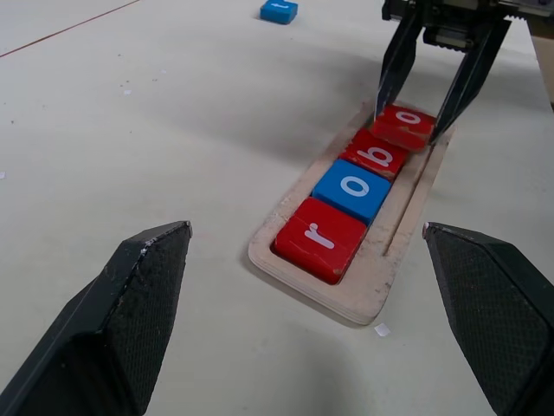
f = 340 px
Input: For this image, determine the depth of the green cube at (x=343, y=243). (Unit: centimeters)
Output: Not in the image.
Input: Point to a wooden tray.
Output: (x=395, y=260)
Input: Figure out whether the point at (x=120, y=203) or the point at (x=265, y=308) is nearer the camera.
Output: The point at (x=265, y=308).
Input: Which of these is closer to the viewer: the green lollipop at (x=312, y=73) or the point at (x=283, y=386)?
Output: No green lollipop in view.
